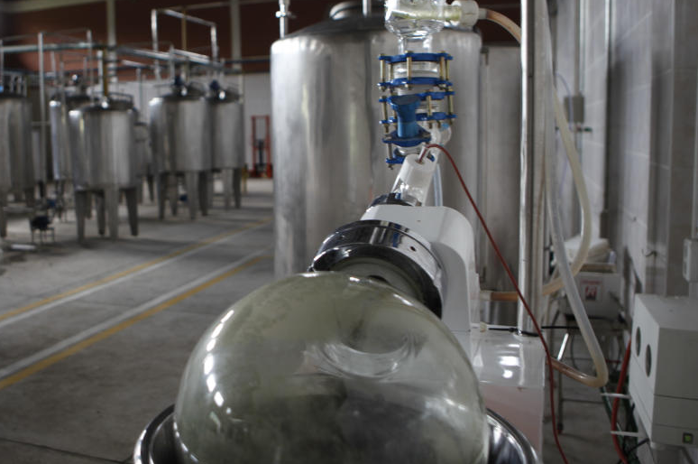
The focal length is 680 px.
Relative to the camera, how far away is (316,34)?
337 cm

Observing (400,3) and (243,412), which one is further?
(400,3)

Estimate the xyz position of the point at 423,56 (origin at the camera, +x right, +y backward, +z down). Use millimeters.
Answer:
(239, -2210, -564)

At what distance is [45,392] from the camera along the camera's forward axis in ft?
12.6

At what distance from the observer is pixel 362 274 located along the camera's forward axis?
111 cm

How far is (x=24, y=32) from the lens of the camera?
65.7ft

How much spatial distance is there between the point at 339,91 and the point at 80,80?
12.1m

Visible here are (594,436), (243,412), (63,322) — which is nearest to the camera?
(243,412)

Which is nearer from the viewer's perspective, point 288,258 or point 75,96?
point 288,258

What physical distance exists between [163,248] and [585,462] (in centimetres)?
646

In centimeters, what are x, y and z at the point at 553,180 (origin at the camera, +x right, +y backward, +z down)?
(61, -205, -15)

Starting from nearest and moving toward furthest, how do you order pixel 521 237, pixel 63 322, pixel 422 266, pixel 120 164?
pixel 422 266 → pixel 521 237 → pixel 63 322 → pixel 120 164

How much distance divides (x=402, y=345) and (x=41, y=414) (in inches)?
133

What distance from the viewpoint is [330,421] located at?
64 cm

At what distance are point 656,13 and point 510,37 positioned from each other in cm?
1124

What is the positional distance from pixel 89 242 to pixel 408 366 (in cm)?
899

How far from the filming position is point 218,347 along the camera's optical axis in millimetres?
713

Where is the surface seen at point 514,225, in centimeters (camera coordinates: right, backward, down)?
(106, -442, -4)

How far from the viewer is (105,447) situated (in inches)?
126

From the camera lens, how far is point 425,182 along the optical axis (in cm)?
178

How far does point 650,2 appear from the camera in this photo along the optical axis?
130 inches

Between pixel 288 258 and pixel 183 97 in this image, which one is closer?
pixel 288 258

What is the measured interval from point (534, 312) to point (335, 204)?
1550mm
